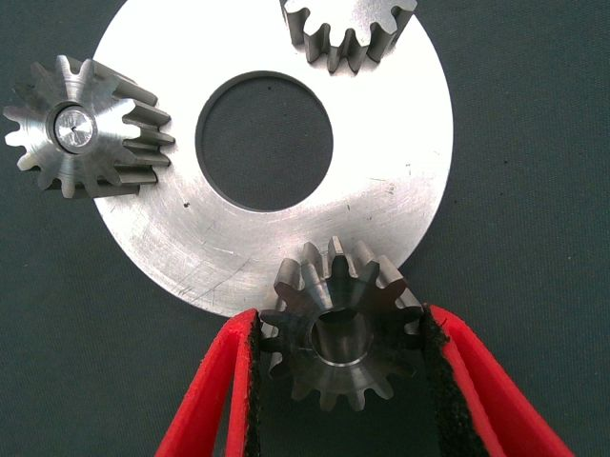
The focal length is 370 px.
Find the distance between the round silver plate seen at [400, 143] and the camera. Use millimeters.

Around 130 mm

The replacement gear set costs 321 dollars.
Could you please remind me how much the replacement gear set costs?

321 dollars.

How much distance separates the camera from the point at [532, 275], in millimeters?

Around 144 mm

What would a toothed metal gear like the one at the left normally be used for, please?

Transmitting rotation between machine parts.

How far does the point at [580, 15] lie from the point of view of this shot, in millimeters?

Around 130 mm

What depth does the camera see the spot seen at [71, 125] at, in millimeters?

Around 106 mm

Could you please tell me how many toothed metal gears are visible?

There are three gears visible.

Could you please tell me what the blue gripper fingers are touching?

The fingers are red, touching a gear.

